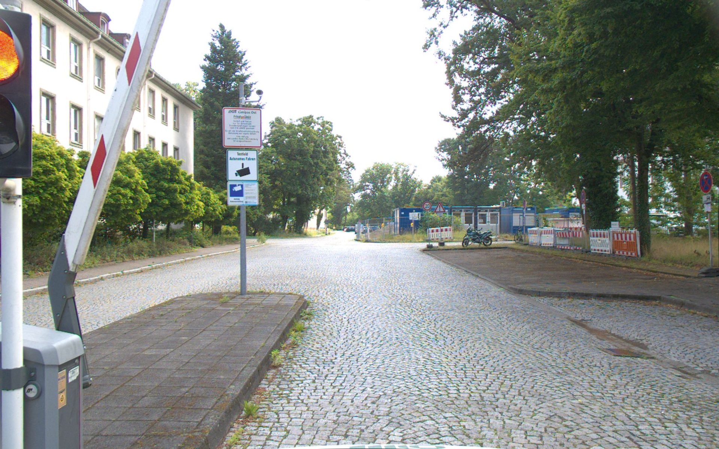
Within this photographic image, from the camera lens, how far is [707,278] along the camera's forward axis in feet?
51.3

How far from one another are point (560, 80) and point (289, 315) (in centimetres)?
937

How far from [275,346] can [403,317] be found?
408cm

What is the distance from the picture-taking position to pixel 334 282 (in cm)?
1662

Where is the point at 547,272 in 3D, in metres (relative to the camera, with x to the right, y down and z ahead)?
(6.08, 1.66, 20.20)

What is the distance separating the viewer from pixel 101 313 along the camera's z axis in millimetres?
11030

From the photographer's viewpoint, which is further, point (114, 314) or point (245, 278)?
point (245, 278)

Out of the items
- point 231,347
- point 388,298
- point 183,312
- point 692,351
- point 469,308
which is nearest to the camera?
point 231,347

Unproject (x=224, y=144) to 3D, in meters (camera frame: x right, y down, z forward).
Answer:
(-2.72, -1.40, 11.70)

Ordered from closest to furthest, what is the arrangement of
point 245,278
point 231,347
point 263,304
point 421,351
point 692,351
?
1. point 231,347
2. point 421,351
3. point 692,351
4. point 263,304
5. point 245,278

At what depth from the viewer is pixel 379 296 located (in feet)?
44.2

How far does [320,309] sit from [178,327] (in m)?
3.42

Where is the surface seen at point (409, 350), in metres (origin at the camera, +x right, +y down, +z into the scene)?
(0.56, 1.58, 7.70)

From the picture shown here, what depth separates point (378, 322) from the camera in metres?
9.97

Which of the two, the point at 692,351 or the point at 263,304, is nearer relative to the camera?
the point at 692,351

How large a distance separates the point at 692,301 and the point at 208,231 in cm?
4329

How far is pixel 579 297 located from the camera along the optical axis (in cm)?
1409

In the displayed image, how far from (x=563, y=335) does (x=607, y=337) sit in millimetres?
696

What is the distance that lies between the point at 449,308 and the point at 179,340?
6.19 metres

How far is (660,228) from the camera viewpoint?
4301 centimetres

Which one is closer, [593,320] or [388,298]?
[593,320]

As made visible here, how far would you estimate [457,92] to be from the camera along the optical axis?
40.1 meters

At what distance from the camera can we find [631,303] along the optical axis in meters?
13.0
